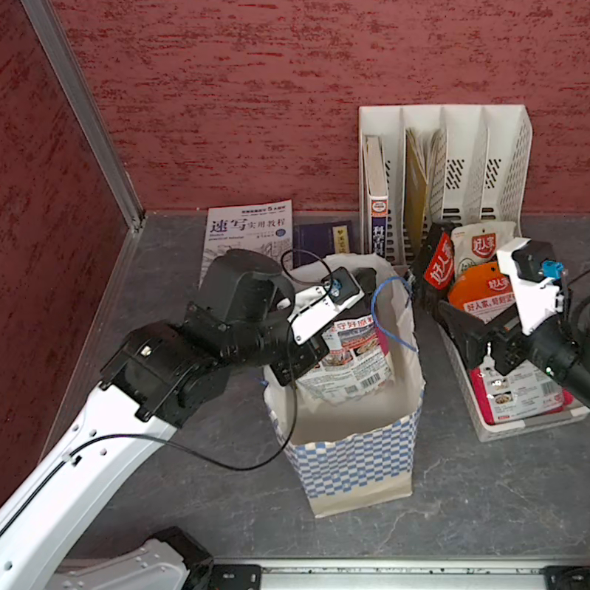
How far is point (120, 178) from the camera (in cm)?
116.2
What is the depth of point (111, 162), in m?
1.124
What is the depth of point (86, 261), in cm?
107.4
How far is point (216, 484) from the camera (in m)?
0.856
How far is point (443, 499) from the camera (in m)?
0.842
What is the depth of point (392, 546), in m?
0.798
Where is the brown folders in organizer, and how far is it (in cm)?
(424, 170), 98.6 cm
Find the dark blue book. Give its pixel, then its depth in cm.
(309, 241), 117.1 cm
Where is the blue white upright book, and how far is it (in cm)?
(377, 187), 93.4 cm
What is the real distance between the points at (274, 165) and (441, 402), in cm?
61.0
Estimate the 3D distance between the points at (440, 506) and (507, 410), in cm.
18.4
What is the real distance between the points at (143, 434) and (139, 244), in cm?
85.2
